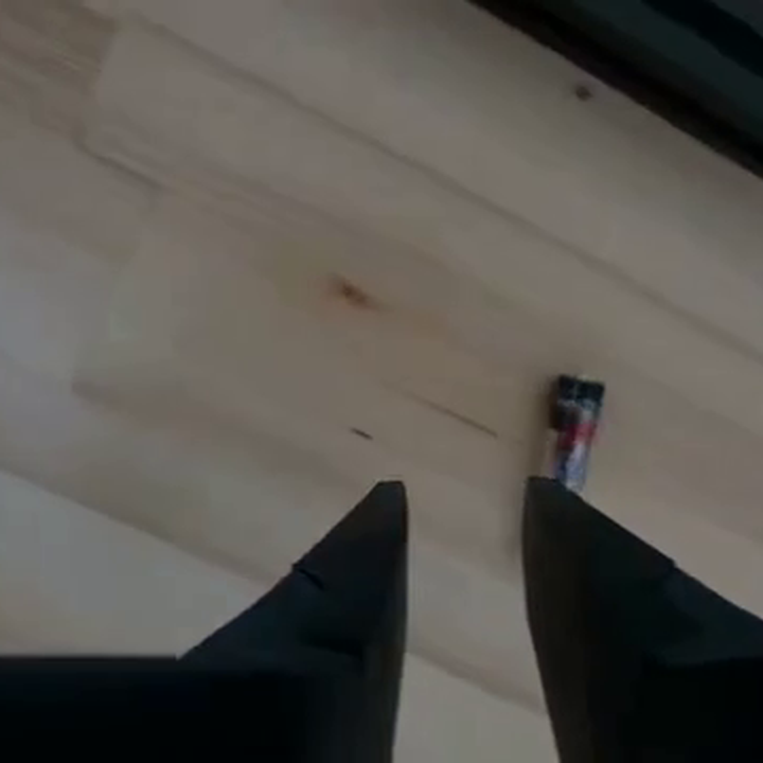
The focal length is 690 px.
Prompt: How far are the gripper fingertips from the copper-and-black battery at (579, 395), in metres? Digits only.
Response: 0.056

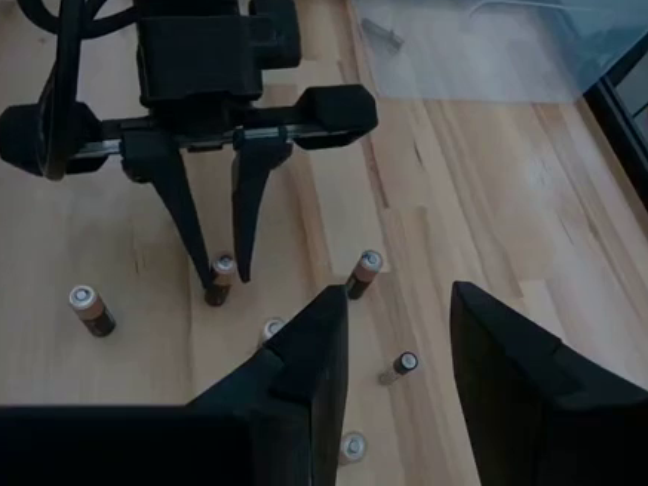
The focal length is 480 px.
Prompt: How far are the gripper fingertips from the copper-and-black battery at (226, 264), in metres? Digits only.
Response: 0.178

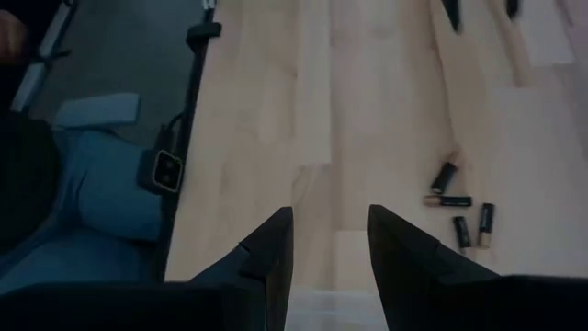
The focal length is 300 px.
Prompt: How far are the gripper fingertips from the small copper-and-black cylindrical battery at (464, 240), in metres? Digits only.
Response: 0.236

